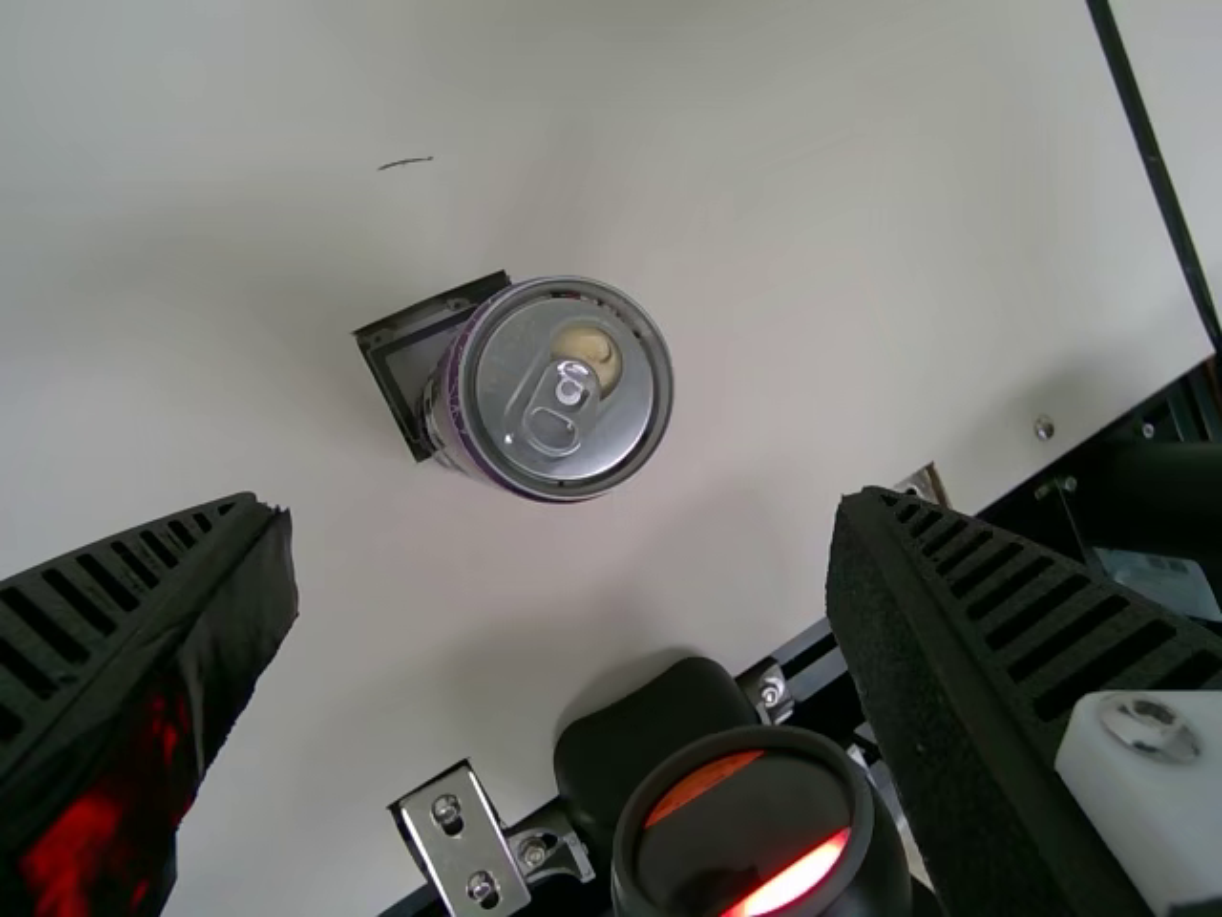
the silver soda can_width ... 0.056m
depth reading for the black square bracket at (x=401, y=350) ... 0.314m
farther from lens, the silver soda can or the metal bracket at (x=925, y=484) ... the metal bracket
